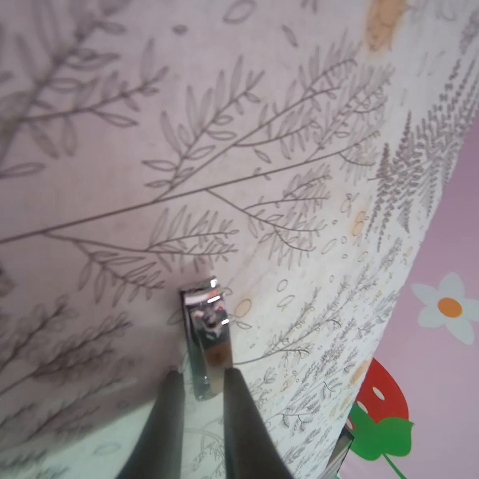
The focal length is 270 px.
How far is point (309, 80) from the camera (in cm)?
8.3
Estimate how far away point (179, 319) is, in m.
0.088
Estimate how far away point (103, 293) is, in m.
0.069
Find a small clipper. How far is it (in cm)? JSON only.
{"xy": [206, 323], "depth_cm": 8.8}
